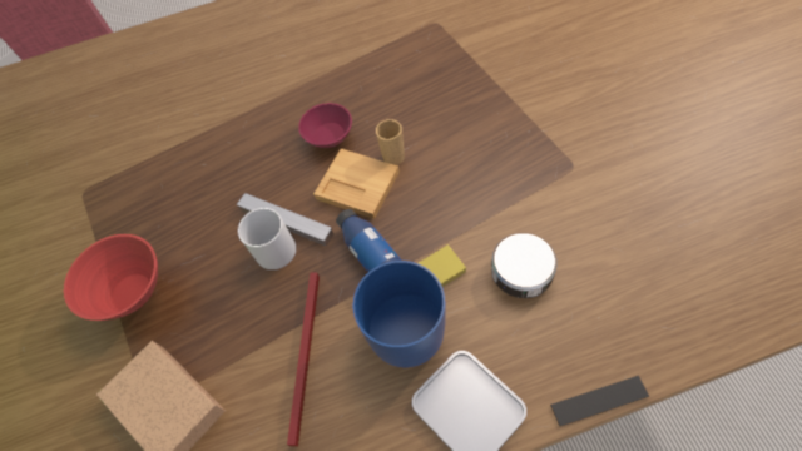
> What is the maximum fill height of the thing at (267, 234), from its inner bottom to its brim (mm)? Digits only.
66
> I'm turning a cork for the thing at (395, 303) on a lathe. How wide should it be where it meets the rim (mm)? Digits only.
104
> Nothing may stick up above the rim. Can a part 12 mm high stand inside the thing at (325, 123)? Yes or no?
yes
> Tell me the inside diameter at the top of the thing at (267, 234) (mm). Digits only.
58
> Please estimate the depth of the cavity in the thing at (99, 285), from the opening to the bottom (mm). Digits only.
57
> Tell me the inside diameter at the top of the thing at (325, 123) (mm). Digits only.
82
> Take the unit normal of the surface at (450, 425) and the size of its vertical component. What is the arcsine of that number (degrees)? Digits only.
90
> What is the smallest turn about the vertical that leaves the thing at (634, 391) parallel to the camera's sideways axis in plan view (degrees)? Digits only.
17
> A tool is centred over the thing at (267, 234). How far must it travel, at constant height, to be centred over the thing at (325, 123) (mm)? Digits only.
222
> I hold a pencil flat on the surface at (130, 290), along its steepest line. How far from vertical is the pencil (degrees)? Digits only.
90
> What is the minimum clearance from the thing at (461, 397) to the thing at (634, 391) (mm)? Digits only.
31
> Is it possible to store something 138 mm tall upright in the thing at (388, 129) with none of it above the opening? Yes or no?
no
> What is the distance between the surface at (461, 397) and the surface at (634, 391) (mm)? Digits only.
206
